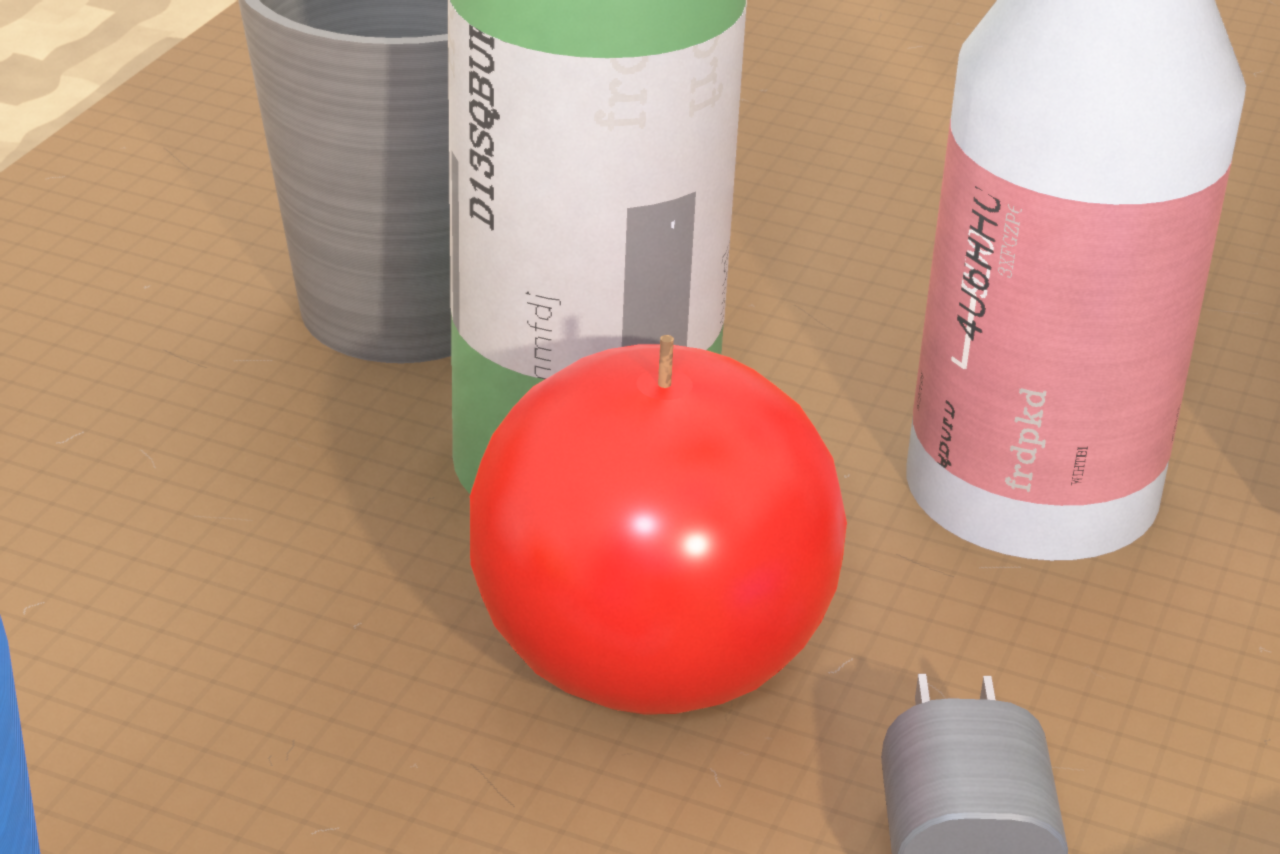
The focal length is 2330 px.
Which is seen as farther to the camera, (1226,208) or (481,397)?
(1226,208)

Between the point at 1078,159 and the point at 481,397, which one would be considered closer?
the point at 1078,159

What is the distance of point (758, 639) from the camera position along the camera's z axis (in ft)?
1.42

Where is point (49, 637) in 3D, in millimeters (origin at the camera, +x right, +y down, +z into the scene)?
(-121, 43, 476)

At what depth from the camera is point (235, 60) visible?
69.4 cm

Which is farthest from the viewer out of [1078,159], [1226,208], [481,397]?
[1226,208]

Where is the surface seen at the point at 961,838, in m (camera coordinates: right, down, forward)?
(0.056, 0.072, 0.409)

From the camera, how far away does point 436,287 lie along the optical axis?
55.1 centimetres

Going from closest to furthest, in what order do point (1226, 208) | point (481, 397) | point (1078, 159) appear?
point (1078, 159), point (481, 397), point (1226, 208)

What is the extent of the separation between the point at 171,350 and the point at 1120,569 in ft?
0.76

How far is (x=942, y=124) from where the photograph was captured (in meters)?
0.68

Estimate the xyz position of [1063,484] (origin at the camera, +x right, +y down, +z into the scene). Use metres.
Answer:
(0.091, 0.012, 0.498)

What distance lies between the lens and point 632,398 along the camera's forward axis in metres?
0.43

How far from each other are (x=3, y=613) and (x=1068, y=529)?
0.23m

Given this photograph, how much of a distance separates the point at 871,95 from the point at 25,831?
52.8 cm

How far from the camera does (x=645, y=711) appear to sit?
44.5 centimetres

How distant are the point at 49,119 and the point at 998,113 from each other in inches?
85.70

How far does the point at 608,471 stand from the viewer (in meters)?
0.42

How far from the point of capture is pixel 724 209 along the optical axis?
48.5cm

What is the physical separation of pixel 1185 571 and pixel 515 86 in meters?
0.18

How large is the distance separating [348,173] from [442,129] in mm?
25

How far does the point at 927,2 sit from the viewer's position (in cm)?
74.6

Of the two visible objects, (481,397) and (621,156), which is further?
(481,397)
